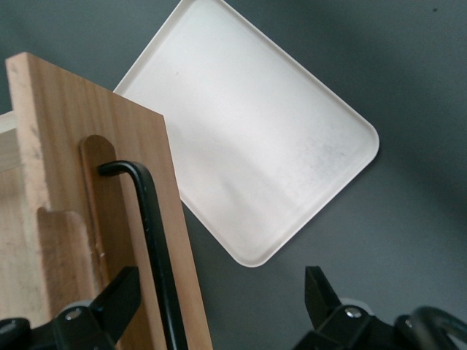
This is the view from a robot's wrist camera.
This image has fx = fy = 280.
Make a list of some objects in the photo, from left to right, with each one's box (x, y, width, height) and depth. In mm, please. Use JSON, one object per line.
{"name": "wooden drawer", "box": [0, 53, 212, 296], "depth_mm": 131}
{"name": "white plastic tray", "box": [115, 0, 264, 267], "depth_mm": 423}

